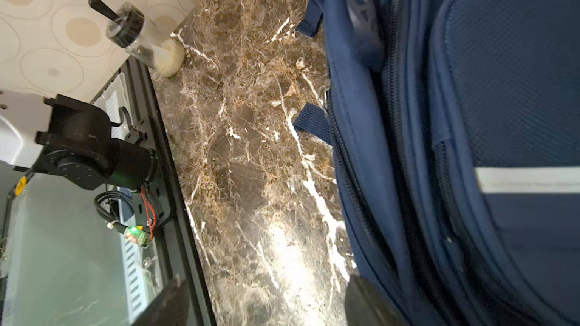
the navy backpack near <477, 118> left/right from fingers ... 3.6 in right
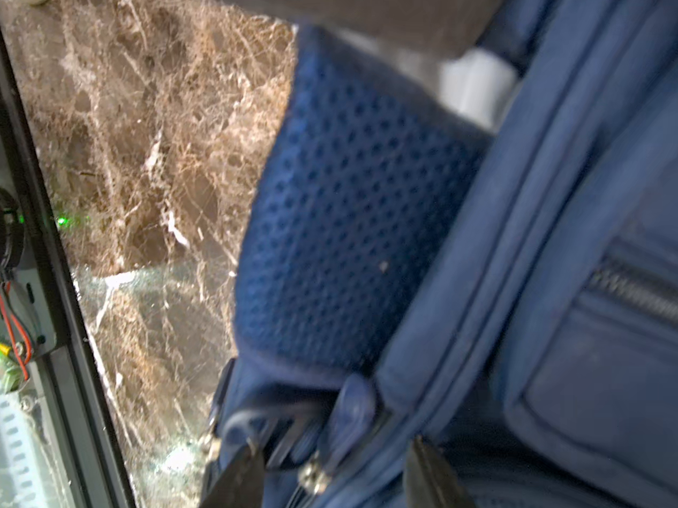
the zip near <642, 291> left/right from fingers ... 2.6 in right
